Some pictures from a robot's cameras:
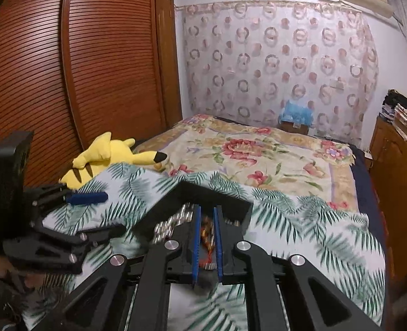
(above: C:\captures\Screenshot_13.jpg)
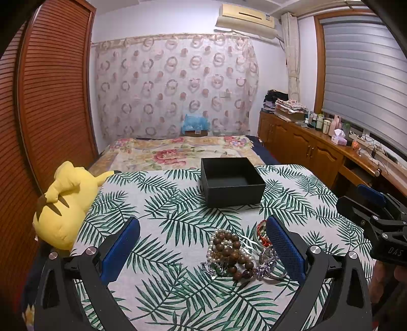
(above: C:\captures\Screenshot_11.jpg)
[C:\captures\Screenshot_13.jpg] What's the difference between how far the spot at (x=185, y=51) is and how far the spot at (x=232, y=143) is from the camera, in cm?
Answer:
The spot at (x=185, y=51) is farther by 76.9 centimetres.
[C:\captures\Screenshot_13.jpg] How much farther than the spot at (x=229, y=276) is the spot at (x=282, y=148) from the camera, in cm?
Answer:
It's 98.8 centimetres deeper.
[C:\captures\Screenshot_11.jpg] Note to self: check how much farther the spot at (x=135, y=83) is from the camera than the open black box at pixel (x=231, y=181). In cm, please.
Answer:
Looks like 128.2 centimetres.
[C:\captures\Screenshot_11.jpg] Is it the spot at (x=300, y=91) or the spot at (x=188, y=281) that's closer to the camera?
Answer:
That would be the spot at (x=188, y=281).
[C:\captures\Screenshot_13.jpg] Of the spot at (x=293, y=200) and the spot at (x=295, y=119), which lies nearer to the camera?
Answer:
The spot at (x=293, y=200) is nearer the lens.
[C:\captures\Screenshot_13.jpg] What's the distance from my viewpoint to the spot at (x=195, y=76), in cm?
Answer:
About 207.6 centimetres from the camera.
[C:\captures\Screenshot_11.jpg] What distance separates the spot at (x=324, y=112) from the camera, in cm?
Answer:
The camera is 143.7 centimetres from the spot at (x=324, y=112).
